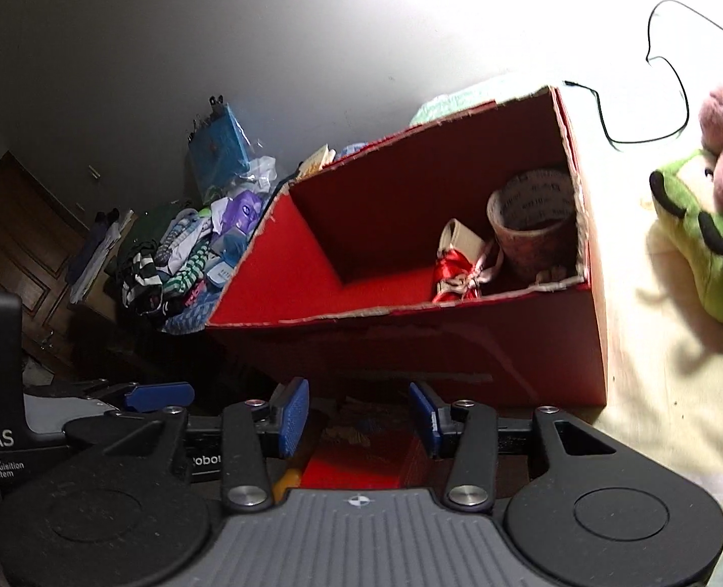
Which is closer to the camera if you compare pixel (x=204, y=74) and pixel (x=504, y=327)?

pixel (x=504, y=327)

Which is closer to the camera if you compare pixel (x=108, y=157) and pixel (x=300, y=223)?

pixel (x=300, y=223)

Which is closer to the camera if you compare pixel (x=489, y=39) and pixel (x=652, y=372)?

pixel (x=652, y=372)

